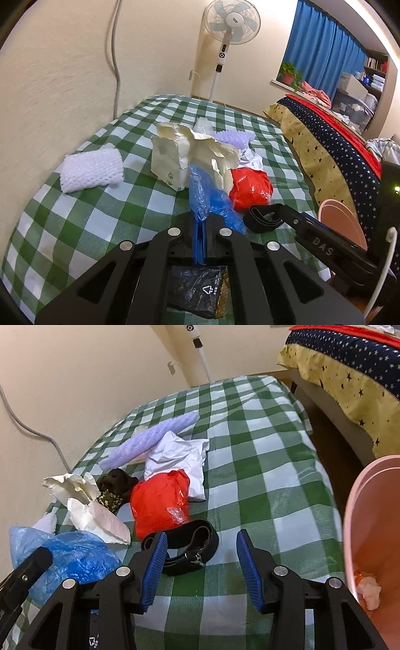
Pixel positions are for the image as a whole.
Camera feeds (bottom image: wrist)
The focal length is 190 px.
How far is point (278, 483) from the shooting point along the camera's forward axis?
16.6 centimetres

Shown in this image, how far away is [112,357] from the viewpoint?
21.06 inches

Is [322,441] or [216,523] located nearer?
[216,523]

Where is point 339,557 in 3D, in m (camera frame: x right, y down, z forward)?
(0.102, 0.051, 0.104)

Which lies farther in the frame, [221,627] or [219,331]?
[219,331]

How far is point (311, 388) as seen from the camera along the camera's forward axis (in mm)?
611

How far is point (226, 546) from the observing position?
14.8cm

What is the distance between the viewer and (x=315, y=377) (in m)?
0.514

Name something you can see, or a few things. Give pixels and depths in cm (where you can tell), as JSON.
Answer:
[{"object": "black strap", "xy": [192, 546], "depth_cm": 13.3}, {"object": "green checked table", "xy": [263, 459], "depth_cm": 19.5}, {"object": "pink bin", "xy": [399, 552]}, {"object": "red bag", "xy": [161, 503], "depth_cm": 16.7}]

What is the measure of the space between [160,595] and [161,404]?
1.455 feet

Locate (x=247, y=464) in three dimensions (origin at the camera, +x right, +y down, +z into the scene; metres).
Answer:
(0.051, -0.025, 0.200)

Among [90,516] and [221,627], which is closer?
[221,627]

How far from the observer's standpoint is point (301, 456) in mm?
176

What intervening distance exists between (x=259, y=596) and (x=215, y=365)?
1.508m

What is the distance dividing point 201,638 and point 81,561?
0.365ft

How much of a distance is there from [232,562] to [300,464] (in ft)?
0.378

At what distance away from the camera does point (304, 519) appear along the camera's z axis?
0.132m

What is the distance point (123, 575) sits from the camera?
0.237 feet
